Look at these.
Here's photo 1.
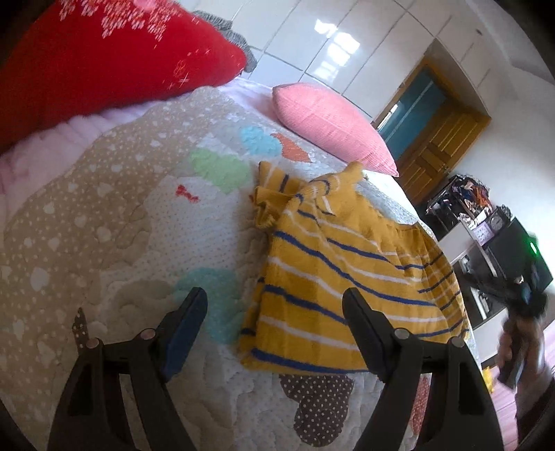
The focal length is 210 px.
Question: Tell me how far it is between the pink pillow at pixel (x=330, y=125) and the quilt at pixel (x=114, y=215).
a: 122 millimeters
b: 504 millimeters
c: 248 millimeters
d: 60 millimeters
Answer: b

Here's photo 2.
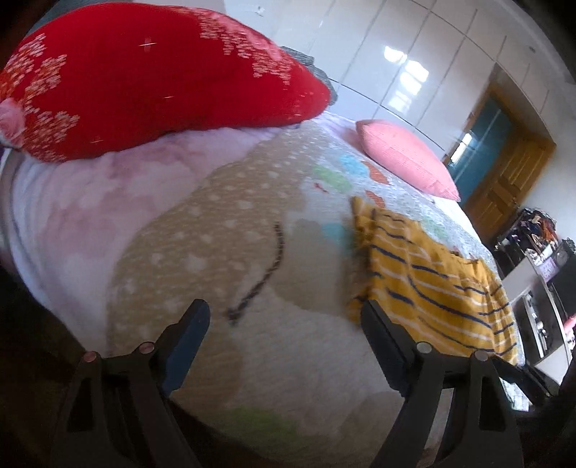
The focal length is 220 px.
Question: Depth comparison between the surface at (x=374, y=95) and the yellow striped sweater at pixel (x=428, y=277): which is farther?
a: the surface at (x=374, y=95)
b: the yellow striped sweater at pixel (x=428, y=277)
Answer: a

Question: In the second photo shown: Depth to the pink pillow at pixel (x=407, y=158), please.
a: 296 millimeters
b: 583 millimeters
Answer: b

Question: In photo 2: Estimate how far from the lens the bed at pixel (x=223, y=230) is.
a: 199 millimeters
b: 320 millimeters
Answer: a

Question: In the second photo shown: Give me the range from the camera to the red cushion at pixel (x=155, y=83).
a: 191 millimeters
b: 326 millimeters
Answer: a

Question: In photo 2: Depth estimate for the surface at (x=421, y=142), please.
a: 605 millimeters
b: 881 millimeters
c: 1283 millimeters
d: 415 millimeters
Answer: a

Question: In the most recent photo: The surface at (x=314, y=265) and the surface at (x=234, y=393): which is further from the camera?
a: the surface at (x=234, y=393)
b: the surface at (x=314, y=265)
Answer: b

